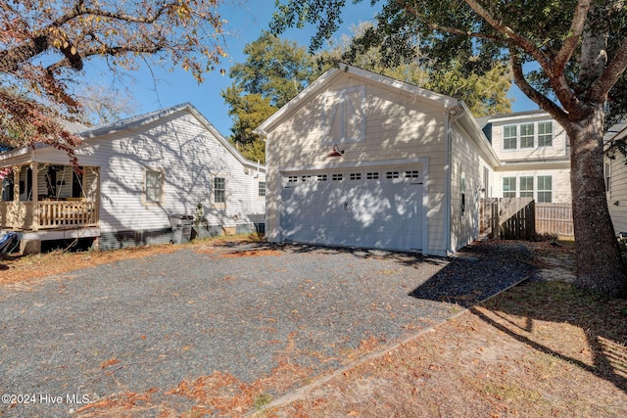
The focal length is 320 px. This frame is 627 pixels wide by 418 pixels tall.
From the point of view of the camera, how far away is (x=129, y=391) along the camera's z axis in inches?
105

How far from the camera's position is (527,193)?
55.1ft

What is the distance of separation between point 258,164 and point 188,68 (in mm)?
8196

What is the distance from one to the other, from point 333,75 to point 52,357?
9.97 meters

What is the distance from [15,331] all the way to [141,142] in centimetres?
989

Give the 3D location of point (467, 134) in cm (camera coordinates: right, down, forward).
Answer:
(523, -253, 1095)

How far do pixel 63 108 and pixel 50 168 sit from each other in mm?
5863

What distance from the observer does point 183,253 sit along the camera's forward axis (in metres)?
10.1

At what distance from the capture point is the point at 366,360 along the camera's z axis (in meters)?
3.16

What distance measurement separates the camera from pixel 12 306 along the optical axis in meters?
4.93

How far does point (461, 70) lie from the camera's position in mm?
10312

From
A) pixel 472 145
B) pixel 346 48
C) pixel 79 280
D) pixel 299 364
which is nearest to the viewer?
pixel 299 364

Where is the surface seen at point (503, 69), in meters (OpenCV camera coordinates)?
(5.60, -4.14, 9.55)

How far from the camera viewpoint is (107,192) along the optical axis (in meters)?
11.4

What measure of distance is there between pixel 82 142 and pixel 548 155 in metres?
20.1

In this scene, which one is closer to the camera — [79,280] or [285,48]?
[79,280]

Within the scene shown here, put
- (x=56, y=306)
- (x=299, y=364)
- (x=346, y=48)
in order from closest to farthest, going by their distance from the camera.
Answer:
(x=299, y=364), (x=56, y=306), (x=346, y=48)

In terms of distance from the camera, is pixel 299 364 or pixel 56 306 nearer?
pixel 299 364

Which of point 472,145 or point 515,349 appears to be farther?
point 472,145

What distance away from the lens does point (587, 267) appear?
5.56 metres

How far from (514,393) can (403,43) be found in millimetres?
8347

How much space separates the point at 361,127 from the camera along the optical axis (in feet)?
33.7

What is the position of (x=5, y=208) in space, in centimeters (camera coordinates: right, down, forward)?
(-1055, -3, 1105)
